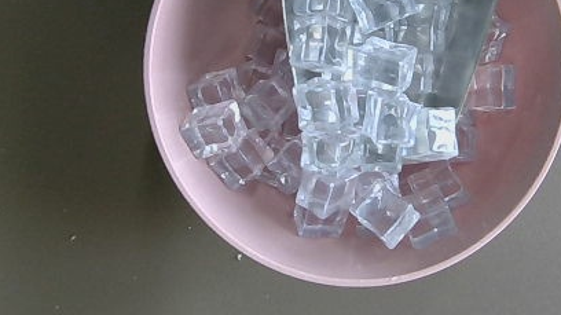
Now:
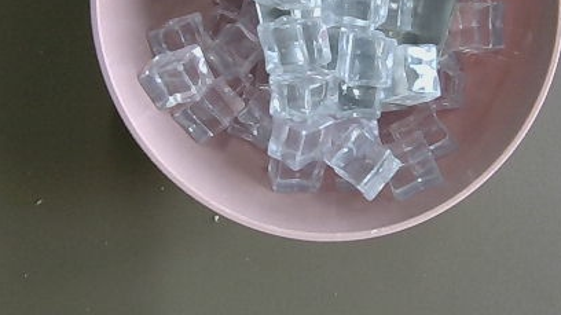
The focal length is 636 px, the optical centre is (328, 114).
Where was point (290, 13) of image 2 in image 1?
[321, 74]
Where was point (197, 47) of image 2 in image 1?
[234, 102]
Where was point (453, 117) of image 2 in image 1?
[466, 170]
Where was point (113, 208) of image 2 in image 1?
[142, 245]
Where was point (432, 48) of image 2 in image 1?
[451, 110]
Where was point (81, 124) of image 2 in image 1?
[116, 165]
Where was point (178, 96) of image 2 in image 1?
[214, 146]
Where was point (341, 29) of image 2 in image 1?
[369, 92]
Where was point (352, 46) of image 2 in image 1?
[380, 109]
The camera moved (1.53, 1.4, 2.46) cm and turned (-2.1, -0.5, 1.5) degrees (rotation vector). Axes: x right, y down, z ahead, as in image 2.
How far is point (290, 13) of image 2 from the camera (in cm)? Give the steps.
Match in image 1: (321, 74)
Lens distortion: small
Corrected for the turn = (321, 74) rotated by (2.1, 0.5, -1.5) degrees = (325, 51)
Shift in y = 51 − 13 = 38 px
Pixels from centre = 51 − 114 = -63 px
Depth = (focal length × move down − pixels from centre × move ahead) ÷ shift = (636 × 1.4 − (-63) × 2.46) ÷ 38 = (890.4 − (-154.98)) ÷ 38 = 1045.38 ÷ 38 = 27.5 cm
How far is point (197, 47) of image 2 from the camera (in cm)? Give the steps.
Match in image 1: (234, 102)
Lens distortion: small
Corrected for the turn = (234, 102) rotated by (2.1, 0.5, -1.5) degrees = (239, 81)
Shift in x = 239 − 197 = 42 px
Pixels from centre = 239 − 328 = -89 px
Depth = (focal length × move right − pixels from centre × move ahead) ÷ shift = (636 × 1.53 − (-89) × 2.46) ÷ 42 = (973.08 − (-218.94)) ÷ 42 = 1192.02 ÷ 42 = 28.4 cm
